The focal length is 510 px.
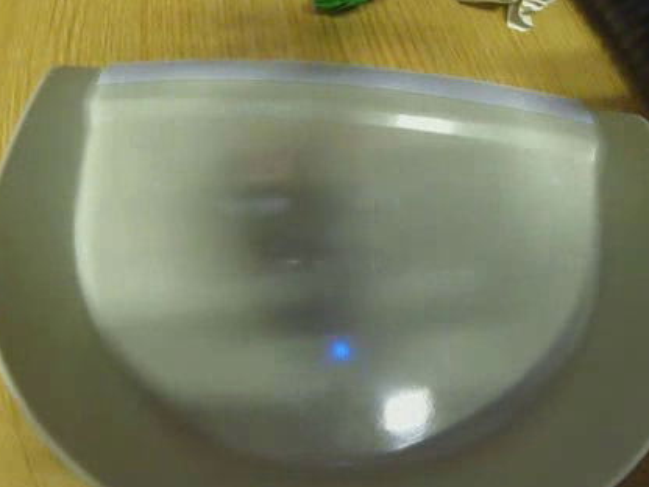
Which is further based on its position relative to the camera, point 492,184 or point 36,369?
point 492,184

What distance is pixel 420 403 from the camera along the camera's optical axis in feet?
0.410

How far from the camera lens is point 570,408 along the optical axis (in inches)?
4.44

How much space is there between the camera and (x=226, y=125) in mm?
138

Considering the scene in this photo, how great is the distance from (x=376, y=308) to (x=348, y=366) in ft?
0.063

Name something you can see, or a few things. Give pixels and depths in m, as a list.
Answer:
- dustpan (337, 263): 0.134 m

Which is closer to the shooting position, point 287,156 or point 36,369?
point 36,369

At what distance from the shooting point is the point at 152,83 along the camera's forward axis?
139mm

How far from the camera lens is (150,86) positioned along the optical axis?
0.139 metres

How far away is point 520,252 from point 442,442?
0.065m

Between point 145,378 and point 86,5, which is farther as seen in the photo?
point 86,5

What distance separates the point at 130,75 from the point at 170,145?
0.032m

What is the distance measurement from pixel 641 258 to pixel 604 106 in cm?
8.4

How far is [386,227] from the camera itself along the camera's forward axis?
5.36 inches

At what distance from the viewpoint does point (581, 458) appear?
0.094 metres

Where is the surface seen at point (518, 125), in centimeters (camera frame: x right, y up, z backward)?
(5.8, 4.2, -14.1)

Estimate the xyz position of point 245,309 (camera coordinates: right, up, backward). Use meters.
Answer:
(-0.021, -0.020, -0.129)

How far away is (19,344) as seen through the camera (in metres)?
0.095
